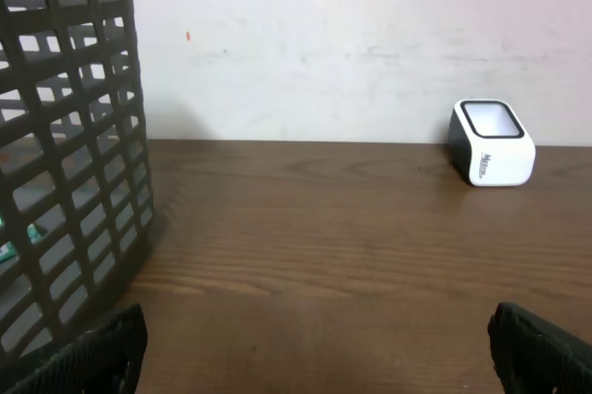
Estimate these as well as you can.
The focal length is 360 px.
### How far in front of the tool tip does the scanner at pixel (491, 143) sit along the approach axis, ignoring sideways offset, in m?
Something like 0.379 meters.

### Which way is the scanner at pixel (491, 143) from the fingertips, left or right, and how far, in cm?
Around 23.2 centimeters to the right.

